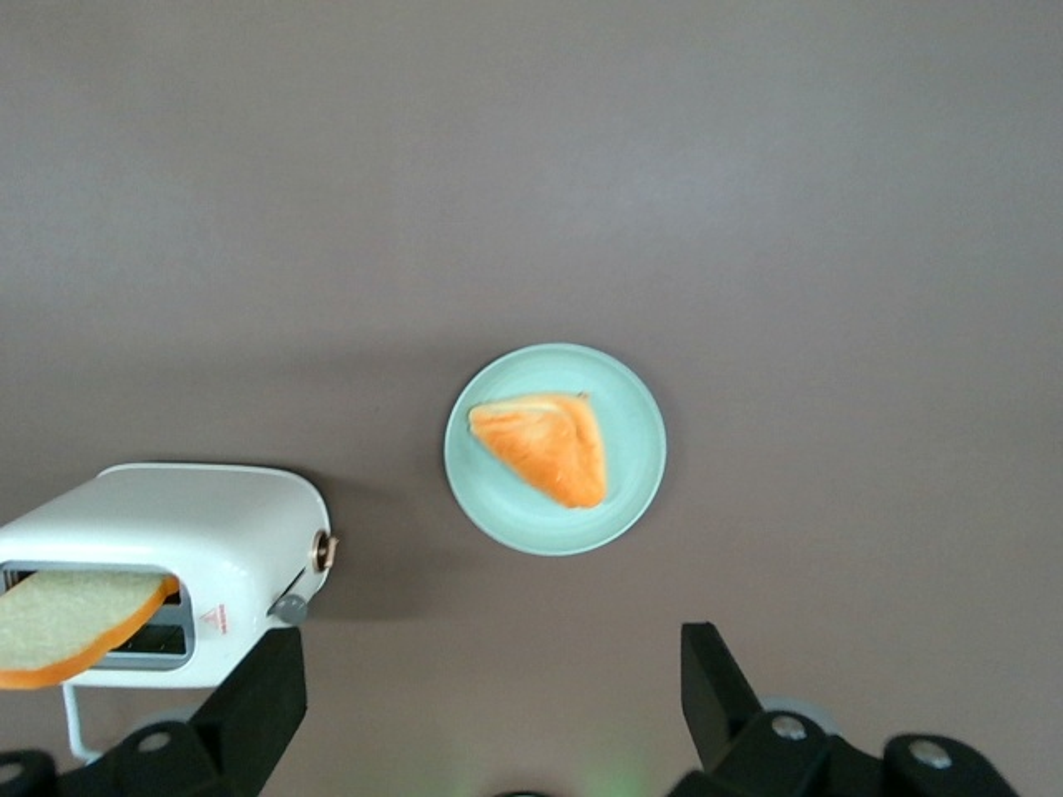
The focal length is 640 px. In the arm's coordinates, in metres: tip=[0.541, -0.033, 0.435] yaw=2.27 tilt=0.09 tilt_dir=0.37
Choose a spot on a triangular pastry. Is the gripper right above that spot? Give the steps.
Triangular pastry: pixel (543, 435)
Going straight down, the gripper lands at: (544, 355)
Gap right in the picture ≈ 0.000 m
Gap up in the picture ≈ -0.065 m
Picture right, in the arm's axes = (cos(yaw), sin(yaw)) = (cos(2.27), sin(2.27)) = (-0.644, 0.765)
Picture up, in the arm's axes = (-sin(yaw), cos(yaw)) = (-0.765, -0.644)
Move = gap right × picture right + gap up × picture up = 0.000 × (-0.644, 0.765) + (-0.065) × (-0.765, -0.644) = (0.050, 0.042) m
New position = tip + move = (0.541, -0.033) + (0.050, 0.042) = (0.591, 0.009) m
Distance to move = √(0.050² + 0.042²) = 0.065 m
Lined up (within 0.02 m)? 0.065 ≥ 0.02, so no
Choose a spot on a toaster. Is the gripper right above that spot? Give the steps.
Toaster: pixel (241, 535)
Going straight down, the gripper lands at: (544, 355)
Gap right in the picture ≈ -0.230 m
Gap up in the picture ≈ -0.117 m
Picture right, in the arm's axes = (cos(yaw), sin(yaw)) = (cos(2.27), sin(2.27)) = (-0.644, 0.765)
Picture up, in the arm's axes = (-sin(yaw), cos(yaw)) = (-0.765, -0.644)
Move = gap right × picture right + gap up × picture up = -0.230 × (-0.644, 0.765) + (-0.117) × (-0.765, -0.644) = (0.238, -0.101) m
New position = tip + move = (0.541, -0.033) + (0.238, -0.101) = (0.779, -0.134) m
Distance to move = √(0.238² + (-0.101)²) = 0.259 m
Lined up (within 0.02 m)? 0.259 ≥ 0.02, so no
